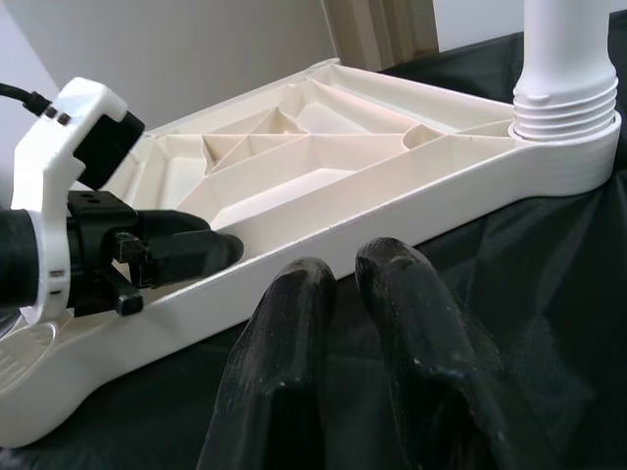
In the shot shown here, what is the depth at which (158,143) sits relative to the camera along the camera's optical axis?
467 millimetres

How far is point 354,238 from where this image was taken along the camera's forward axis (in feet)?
0.669

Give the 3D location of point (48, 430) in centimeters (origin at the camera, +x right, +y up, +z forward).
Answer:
(-12.8, -9.7, 19.0)

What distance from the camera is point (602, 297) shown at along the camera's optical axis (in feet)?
0.528

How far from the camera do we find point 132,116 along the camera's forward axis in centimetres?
18.4

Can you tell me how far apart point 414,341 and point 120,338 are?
17.8 centimetres

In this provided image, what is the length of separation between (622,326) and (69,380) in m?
0.242

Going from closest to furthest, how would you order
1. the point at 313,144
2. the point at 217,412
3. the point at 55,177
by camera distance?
1. the point at 217,412
2. the point at 55,177
3. the point at 313,144

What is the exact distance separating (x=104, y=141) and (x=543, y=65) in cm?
21.3

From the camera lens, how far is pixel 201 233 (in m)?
0.208

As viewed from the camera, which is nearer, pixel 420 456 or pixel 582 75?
pixel 420 456

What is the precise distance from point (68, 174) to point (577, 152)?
0.243m

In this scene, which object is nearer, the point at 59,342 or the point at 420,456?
the point at 420,456

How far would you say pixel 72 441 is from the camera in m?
0.184

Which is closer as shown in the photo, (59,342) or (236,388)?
(236,388)

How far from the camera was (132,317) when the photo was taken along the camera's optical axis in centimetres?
19.1

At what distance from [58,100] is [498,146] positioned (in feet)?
0.751

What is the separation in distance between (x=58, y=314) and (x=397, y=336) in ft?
0.540

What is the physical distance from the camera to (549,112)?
0.661 ft

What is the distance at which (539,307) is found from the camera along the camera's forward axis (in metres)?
0.166

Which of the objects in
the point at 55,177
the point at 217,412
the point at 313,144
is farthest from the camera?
the point at 313,144

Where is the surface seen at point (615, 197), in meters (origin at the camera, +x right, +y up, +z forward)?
(0.162, 0.017, 0.211)

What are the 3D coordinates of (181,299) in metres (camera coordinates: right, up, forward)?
(-0.065, -0.034, 0.194)
